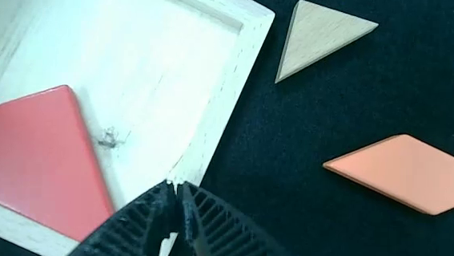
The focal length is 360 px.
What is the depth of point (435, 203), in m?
0.150
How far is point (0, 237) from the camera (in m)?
0.142
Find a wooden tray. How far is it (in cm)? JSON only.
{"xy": [229, 93], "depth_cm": 15.2}
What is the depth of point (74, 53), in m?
0.150
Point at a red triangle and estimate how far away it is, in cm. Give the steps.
Pixel: (25, 157)
Endpoints: (3, 103), (42, 224)
Size in the image = sqrt((42 - 3)**2 + (224 - 103)**2) = 127 px
Real size ~ 5.0 cm
Depth = focal length * real size / size in the image = 360 * 5.0 / 127 = 14.2 cm
